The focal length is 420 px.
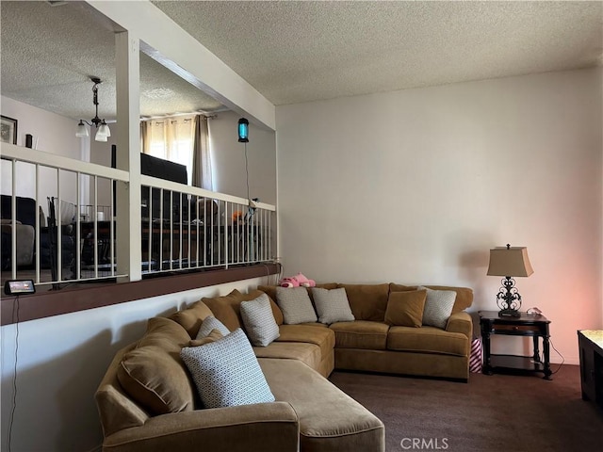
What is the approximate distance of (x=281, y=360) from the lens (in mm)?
2961

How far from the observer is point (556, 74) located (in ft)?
14.6

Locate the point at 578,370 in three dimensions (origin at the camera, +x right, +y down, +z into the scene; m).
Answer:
(2.64, 1.38, 4.03)

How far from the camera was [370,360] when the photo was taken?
12.9 ft

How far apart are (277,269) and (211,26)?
286 centimetres

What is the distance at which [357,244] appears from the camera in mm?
5059

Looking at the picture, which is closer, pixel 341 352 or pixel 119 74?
pixel 119 74

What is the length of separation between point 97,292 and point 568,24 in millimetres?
4092

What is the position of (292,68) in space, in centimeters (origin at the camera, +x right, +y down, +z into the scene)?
(-9, -161, 430)

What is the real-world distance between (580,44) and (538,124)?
0.86 meters

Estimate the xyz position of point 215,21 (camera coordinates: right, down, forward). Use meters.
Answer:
(-0.69, -1.65, 3.39)

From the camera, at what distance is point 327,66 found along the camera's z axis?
427 cm

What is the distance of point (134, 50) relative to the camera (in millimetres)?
2953

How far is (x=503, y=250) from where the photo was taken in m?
4.11

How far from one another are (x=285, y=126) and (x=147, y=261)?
106 inches

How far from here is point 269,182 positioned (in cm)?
549

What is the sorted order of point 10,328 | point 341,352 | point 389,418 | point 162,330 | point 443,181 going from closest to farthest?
point 10,328 < point 162,330 < point 389,418 < point 341,352 < point 443,181

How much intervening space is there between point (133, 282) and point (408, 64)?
3314 mm

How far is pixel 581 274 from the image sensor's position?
14.1 feet

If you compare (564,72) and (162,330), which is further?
(564,72)

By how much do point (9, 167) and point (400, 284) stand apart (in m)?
4.92

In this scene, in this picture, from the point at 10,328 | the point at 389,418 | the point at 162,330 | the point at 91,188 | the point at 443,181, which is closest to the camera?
the point at 10,328

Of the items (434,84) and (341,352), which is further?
(434,84)
